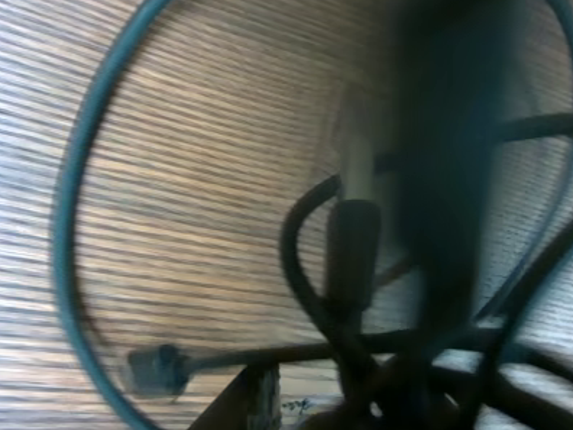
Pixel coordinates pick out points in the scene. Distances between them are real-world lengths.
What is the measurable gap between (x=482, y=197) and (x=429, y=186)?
0.022m

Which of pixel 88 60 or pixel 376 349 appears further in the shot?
pixel 376 349

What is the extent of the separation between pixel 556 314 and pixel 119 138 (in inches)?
6.30

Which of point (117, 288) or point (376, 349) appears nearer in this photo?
point (117, 288)

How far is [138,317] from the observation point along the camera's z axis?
12.3 cm

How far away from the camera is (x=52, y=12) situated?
0.112m

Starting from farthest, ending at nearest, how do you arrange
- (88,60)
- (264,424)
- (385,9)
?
(385,9), (88,60), (264,424)

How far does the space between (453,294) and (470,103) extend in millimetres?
63

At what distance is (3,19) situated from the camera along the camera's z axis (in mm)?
109

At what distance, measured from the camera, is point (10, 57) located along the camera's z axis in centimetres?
11.0

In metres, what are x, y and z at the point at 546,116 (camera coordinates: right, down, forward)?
(0.092, -0.035, 0.157)

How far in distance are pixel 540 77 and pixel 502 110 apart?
0.021 m

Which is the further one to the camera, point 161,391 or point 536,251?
point 536,251

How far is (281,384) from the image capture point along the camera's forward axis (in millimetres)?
135

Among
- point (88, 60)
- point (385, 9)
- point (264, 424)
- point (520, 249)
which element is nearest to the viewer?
point (264, 424)

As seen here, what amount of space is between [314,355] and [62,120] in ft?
0.294

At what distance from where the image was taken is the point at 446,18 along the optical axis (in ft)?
0.463

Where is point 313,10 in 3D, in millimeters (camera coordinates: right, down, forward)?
(8, -56, 129)

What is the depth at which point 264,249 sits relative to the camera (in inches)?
5.17

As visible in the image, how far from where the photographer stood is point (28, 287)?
115 millimetres

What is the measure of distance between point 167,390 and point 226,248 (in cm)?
4.0

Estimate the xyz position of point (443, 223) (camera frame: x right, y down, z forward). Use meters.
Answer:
(0.050, 0.003, 0.146)

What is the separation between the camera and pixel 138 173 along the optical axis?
12.0cm
